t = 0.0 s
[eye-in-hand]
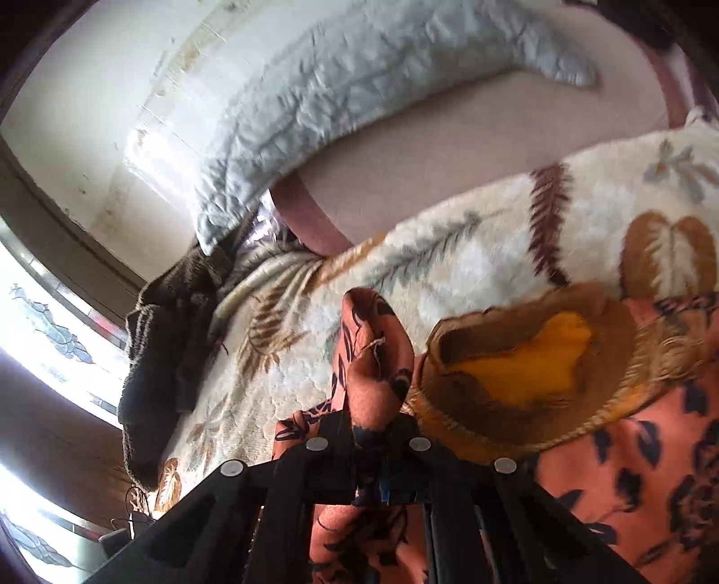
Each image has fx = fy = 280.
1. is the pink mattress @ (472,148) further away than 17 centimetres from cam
Yes
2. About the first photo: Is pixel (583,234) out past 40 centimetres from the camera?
No
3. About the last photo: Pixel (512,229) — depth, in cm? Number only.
23.6
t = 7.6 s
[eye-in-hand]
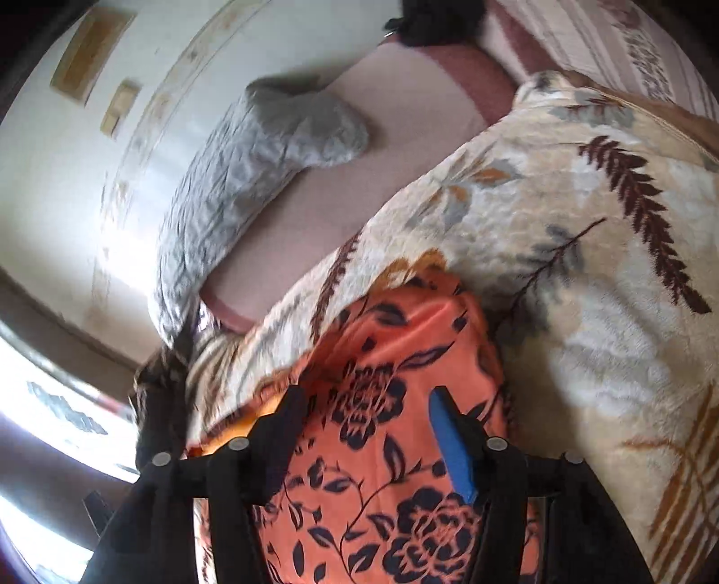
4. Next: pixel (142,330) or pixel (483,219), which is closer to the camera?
pixel (483,219)
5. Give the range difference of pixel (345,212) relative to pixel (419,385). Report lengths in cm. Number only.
25.1
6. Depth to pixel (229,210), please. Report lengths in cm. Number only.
36.5
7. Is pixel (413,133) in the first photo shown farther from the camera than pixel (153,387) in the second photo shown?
No
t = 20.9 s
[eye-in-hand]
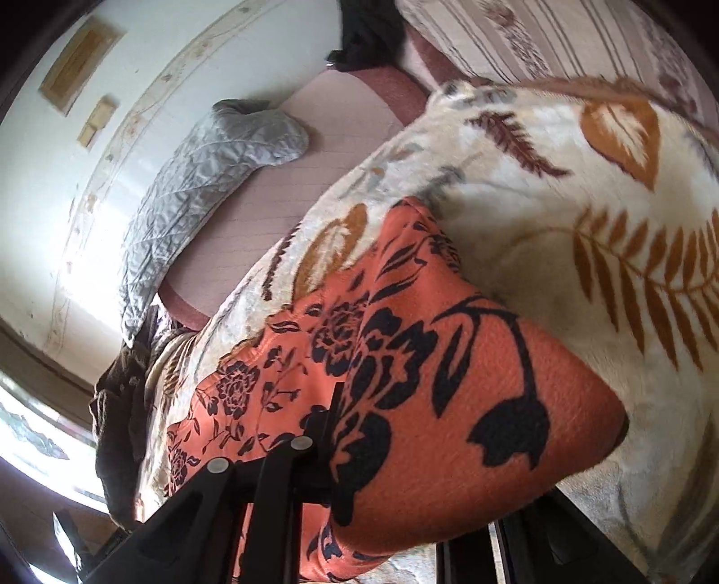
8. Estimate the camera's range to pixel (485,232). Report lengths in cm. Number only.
19.2
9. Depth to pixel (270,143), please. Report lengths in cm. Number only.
40.6
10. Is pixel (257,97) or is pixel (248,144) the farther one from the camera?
pixel (257,97)
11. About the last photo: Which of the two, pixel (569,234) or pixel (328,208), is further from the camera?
pixel (328,208)
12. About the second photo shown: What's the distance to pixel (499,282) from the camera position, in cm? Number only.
20.3
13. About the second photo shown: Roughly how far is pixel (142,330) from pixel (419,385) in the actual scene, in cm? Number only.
138.1
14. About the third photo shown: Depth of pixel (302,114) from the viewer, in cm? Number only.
43.8
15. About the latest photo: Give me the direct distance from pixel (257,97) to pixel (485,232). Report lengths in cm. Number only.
78.1
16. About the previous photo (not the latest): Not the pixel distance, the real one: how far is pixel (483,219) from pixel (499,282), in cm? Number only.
8.4
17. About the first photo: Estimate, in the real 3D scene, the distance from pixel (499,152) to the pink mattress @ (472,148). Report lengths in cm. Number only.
3.7
